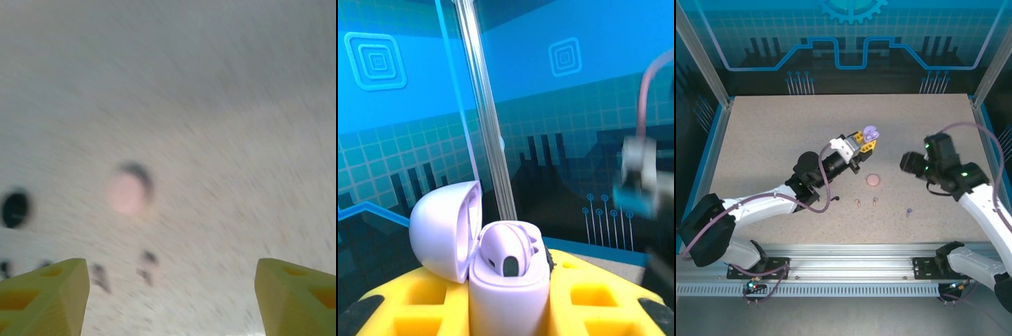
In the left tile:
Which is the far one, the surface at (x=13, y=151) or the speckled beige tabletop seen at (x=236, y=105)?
the surface at (x=13, y=151)
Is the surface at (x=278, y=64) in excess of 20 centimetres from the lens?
yep
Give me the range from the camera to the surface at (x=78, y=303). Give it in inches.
~3.3 inches
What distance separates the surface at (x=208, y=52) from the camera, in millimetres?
~298 millimetres
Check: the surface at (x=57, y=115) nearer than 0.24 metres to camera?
nope
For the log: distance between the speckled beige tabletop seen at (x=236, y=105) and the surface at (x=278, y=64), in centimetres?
~5.5 centimetres
